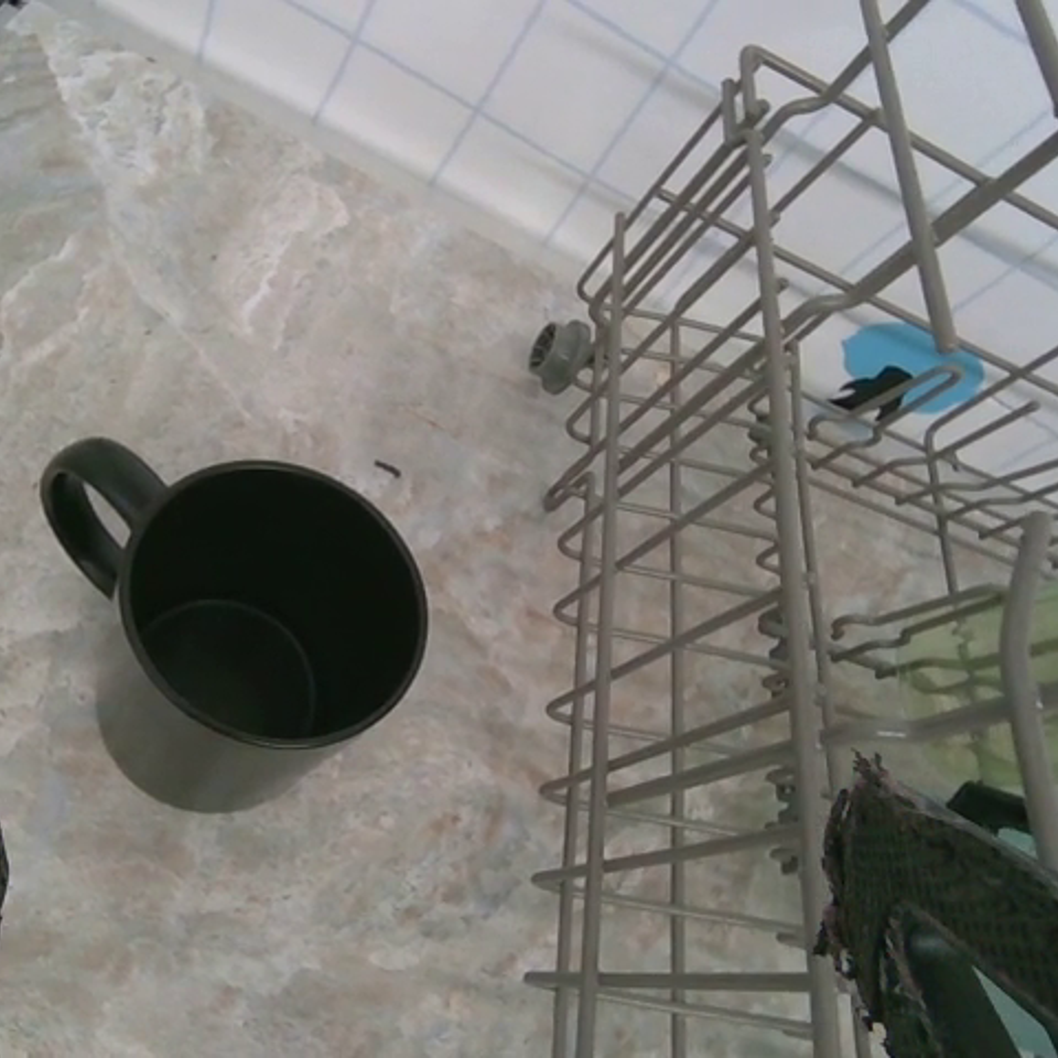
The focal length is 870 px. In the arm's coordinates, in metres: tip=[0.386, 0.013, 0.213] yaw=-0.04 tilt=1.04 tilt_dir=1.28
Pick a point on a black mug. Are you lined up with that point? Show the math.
Black mug: at (256, 629)
Spot straight below the gripper: (155, 948)
Error right in the image ≈ 0.021 m
Error up in the image ≈ 0.105 m
Image right, in the arm's axes = (cos(yaw), sin(yaw)) = (cos(-0.04), sin(-0.04)) = (0.999, -0.040)
Image up, in the arm's axes = (-sin(yaw), cos(yaw)) = (0.040, 0.999)
Move = error right × image right + error up × image up = 0.021 × (0.999, -0.040) + 0.105 × (0.040, 0.999) = (0.025, 0.104) m
Goal = tip + move = (0.386, 0.013) + (0.025, 0.104) = (0.411, 0.117) m
Length of the move = √(0.025² + 0.104²) = 0.107 m
Lined up (within 0.02 m)? 0.107 ≥ 0.02, so no
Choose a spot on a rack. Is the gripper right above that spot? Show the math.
Rack: at (675, 662)
Spot straight below the gripper: (155, 948)
Error right in the image ≈ 0.204 m
Error up in the image ≈ 0.116 m
Image right, in the arm's axes = (cos(yaw), sin(yaw)) = (cos(-0.04), sin(-0.04)) = (0.999, -0.040)
Image up, in the arm's axes = (-sin(yaw), cos(yaw)) = (0.040, 0.999)
Move = error right × image right + error up × image up = 0.204 × (0.999, -0.040) + 0.116 × (0.040, 0.999) = (0.208, 0.108) m
Goal = tip + move = (0.386, 0.013) + (0.208, 0.108) = (0.594, 0.121) m
Length of the move = √(0.208² + 0.108²) = 0.234 m
Lined up (within 0.02 m)? 0.234 ≥ 0.02, so no
